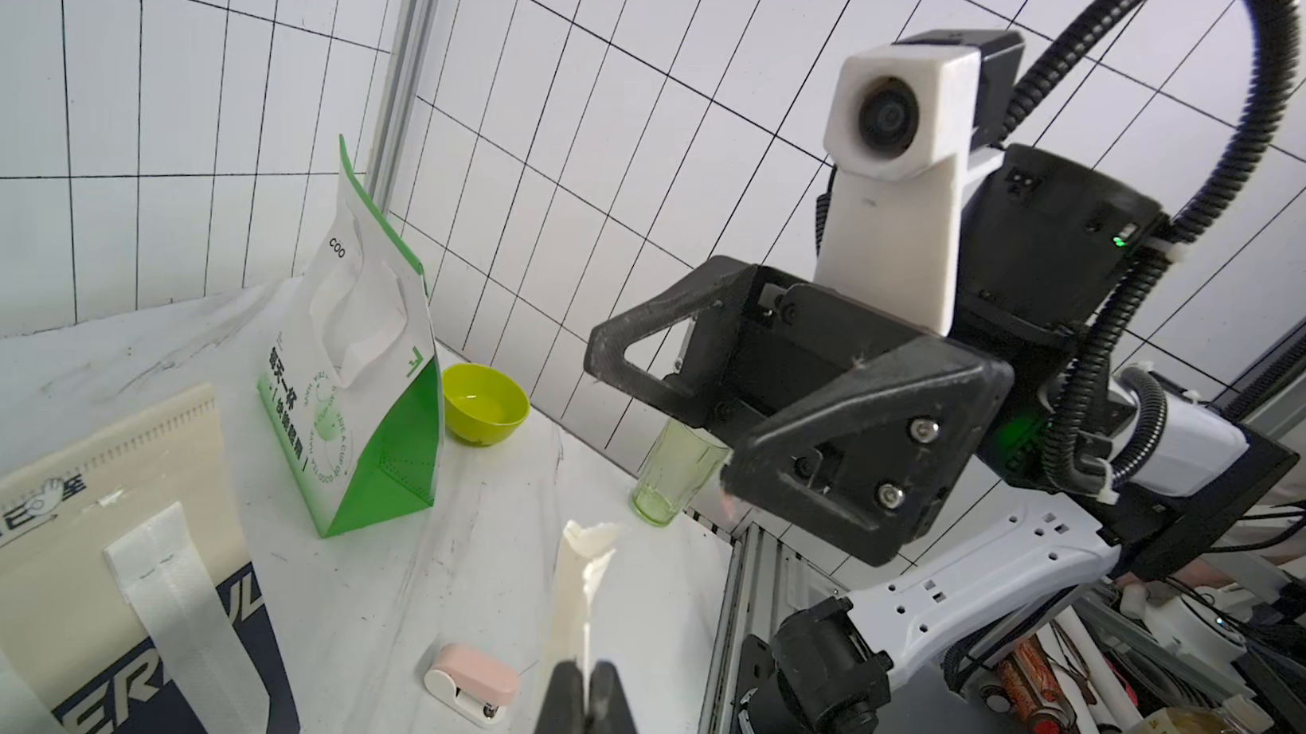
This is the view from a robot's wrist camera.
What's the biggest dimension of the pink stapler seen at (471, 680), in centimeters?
Approx. 6.3 centimeters.
